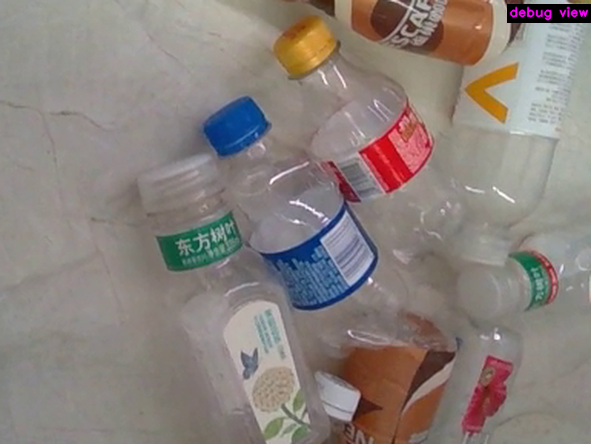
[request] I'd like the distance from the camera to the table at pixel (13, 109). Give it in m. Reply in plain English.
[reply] About 0.269 metres from the camera.
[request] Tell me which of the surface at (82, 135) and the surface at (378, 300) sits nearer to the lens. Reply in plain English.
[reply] The surface at (82, 135), by the look of it.
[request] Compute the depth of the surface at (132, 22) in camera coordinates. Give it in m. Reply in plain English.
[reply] Approximately 0.290 metres.
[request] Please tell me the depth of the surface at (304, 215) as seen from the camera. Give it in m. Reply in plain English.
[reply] Depth: 0.302 metres.
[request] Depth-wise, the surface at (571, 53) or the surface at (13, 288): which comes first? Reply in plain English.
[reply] Should be the surface at (13, 288).
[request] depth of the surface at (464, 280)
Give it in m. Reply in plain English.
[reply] About 0.414 metres.
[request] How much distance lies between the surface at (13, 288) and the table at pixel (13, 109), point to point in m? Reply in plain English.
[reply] Straight line: 0.085 metres.
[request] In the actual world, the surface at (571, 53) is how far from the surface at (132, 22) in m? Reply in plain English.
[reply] Looks like 0.254 metres.
